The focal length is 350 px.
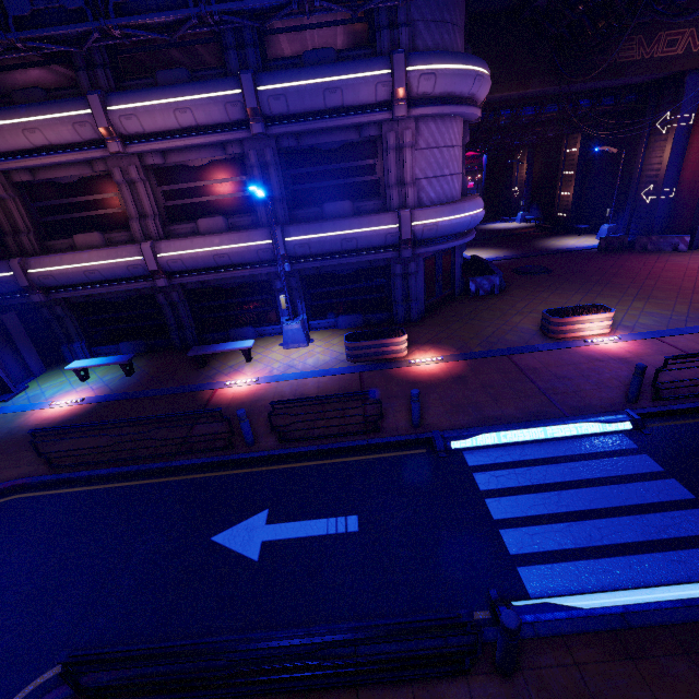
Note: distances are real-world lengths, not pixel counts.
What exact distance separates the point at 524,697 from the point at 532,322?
1227 cm

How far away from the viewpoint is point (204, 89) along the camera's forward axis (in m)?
11.2

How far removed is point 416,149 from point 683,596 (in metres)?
13.8

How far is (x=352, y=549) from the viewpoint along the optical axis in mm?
6402

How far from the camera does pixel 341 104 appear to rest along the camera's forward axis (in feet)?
38.3

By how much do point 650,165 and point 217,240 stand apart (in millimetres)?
26729

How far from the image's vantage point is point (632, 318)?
43.7ft

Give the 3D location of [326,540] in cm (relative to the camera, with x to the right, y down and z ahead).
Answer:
(-45, 362, 664)

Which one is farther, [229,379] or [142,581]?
[229,379]

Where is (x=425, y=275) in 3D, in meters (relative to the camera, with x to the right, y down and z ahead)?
(3.40, -3.30, 15.64)

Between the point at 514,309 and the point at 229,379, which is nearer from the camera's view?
the point at 229,379

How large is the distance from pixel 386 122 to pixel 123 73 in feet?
30.0

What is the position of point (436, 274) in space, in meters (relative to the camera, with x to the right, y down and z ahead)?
(4.03, -3.47, 16.20)

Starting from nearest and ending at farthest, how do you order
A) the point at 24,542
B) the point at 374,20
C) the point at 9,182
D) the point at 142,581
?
the point at 142,581, the point at 24,542, the point at 374,20, the point at 9,182

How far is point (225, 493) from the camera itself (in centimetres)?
800

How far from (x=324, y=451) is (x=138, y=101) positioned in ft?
41.1

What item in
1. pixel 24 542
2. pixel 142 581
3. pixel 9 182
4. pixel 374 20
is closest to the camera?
pixel 142 581

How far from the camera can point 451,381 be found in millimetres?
10773

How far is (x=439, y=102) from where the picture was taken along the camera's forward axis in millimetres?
12148

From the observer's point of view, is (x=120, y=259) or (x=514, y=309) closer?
(x=120, y=259)

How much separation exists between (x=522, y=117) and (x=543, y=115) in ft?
4.44

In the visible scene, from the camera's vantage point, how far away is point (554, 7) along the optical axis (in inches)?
664

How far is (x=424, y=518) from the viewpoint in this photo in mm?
6820
